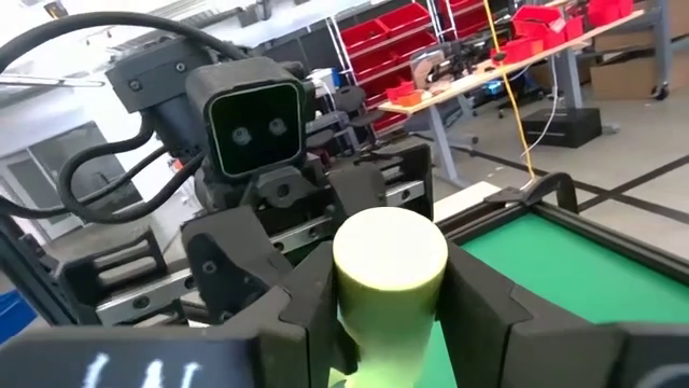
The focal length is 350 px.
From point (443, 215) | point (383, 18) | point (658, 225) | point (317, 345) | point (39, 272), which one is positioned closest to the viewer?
point (317, 345)

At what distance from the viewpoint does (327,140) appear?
3.82 metres

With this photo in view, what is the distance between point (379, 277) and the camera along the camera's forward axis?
83mm

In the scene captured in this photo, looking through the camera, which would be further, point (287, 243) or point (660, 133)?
point (660, 133)

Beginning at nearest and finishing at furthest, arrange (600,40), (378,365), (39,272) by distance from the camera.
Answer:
1. (378,365)
2. (39,272)
3. (600,40)

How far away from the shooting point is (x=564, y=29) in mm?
2169

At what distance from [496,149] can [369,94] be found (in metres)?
1.48

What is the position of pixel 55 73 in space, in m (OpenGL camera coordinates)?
(-3.238, 1.354, -3.830)

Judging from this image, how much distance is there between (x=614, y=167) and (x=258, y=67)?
99.78 inches

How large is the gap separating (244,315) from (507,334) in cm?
4.7

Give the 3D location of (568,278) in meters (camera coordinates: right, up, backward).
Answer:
(0.277, -0.103, -0.429)

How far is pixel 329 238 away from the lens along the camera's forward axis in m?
0.19

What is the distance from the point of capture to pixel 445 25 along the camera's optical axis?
3.76 m

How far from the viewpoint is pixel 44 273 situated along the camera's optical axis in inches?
17.40

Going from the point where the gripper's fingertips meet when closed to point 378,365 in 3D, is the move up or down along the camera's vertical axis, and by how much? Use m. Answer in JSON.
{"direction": "down", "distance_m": 0.034}

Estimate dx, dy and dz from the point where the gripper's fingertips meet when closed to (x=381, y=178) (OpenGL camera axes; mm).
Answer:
(8, 27, -71)

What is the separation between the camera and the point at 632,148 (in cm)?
219.6

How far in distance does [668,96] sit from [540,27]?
1358 mm

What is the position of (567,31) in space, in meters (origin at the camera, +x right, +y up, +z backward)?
(1.409, 1.039, -2.185)

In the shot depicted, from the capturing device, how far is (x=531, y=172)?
2419 mm

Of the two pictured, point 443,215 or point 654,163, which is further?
point 654,163

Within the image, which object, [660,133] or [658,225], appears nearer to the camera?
[658,225]

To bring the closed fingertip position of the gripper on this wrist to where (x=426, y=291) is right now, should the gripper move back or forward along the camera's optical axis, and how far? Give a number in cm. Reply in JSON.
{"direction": "back", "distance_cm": 2.5}

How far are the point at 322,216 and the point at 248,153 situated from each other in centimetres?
5.1

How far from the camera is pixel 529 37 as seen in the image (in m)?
2.24

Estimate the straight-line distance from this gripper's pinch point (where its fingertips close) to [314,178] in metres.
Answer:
0.09

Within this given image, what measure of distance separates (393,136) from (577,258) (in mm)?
3709
